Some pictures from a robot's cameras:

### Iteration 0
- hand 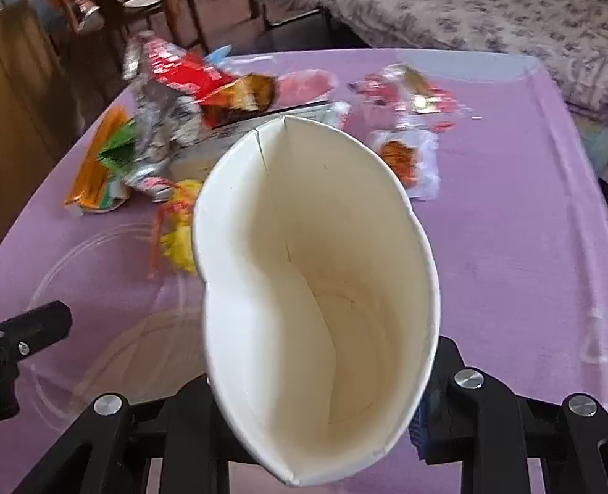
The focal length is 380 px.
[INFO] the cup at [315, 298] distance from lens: 11.2 centimeters
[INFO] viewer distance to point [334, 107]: 20.1 centimeters

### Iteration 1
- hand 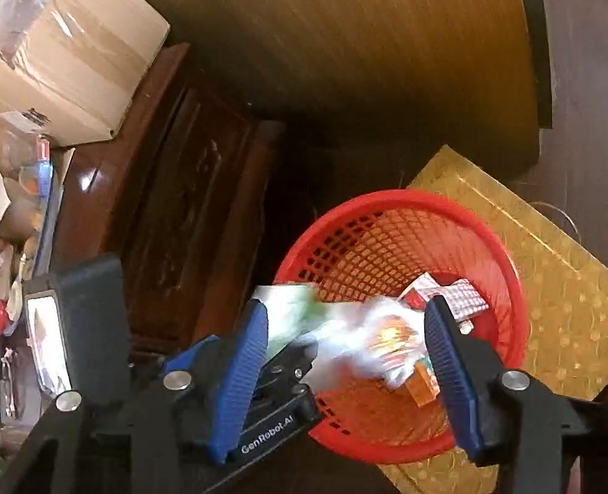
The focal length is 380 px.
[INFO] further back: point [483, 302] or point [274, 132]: point [274, 132]
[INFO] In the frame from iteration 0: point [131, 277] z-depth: 22.4 centimeters

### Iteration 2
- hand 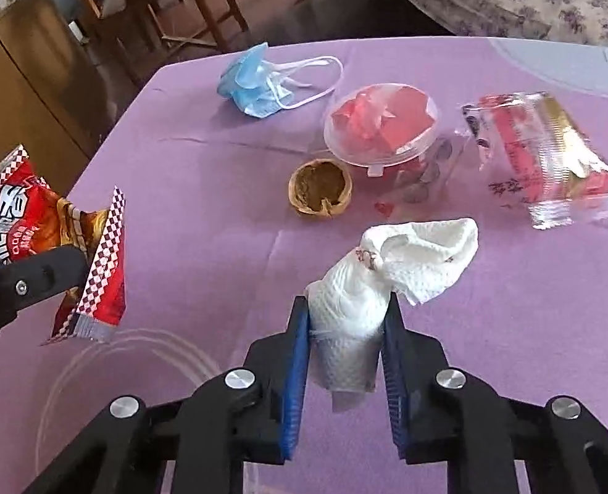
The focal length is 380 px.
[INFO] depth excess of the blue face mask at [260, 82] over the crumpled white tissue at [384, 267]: 9.8 centimeters
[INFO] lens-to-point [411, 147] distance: 15.6 centimeters
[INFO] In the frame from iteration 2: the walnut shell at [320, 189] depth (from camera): 18.2 centimeters
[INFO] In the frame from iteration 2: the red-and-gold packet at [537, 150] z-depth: 12.1 centimeters

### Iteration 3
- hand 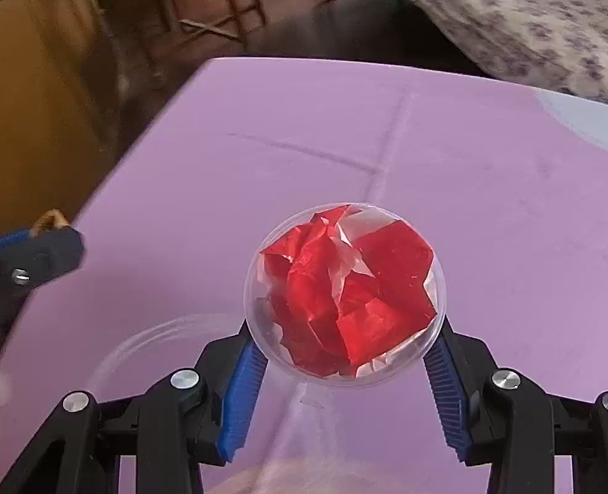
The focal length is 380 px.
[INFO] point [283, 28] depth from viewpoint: 143.7 centimeters
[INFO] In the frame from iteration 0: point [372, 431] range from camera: 7.2 centimeters
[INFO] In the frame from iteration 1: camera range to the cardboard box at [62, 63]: 33.3 centimeters
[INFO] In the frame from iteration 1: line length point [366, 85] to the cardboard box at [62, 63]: 41.0 centimeters
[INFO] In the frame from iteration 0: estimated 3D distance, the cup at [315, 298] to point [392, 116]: 14.9 centimeters
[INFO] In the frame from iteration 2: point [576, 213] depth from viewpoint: 12.5 centimeters
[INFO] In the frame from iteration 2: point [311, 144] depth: 21.9 centimeters
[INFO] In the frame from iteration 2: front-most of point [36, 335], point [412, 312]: point [412, 312]
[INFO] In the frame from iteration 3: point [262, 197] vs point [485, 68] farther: point [485, 68]
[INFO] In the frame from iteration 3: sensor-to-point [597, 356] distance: 14.7 centimeters
